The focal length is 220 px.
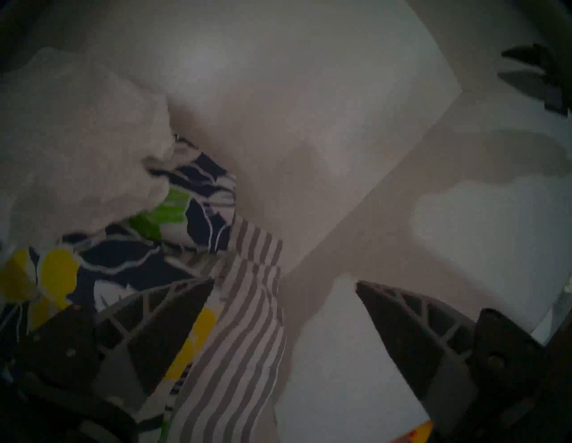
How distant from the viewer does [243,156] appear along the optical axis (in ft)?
1.772

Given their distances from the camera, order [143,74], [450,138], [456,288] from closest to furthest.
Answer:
[456,288] → [143,74] → [450,138]

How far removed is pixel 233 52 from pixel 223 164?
0.255 meters

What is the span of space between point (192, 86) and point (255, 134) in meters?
0.177

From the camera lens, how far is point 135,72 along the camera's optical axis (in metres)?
0.409

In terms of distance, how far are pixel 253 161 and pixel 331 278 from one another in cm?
36.4

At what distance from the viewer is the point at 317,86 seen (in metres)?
0.502

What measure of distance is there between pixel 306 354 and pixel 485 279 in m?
0.392

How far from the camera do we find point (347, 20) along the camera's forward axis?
44.3cm

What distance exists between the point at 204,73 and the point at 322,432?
30.28 inches

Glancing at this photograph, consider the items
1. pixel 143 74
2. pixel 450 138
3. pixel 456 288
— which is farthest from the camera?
pixel 450 138

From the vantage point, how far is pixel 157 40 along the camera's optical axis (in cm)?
39.0

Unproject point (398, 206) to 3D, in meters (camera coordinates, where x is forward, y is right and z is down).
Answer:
(0.530, 0.285, -0.035)

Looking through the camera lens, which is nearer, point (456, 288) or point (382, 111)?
point (456, 288)

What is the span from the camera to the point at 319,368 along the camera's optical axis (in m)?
0.431

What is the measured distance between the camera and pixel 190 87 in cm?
45.0

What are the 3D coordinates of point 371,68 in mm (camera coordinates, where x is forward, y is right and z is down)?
(503, 221, -387)

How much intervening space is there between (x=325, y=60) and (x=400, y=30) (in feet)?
0.778

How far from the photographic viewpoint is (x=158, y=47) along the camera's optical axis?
398 mm

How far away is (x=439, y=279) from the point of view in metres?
0.357

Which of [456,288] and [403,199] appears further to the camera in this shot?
[403,199]

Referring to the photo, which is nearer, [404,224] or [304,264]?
[404,224]

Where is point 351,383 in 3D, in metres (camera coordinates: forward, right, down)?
(0.362, 0.122, 0.300)
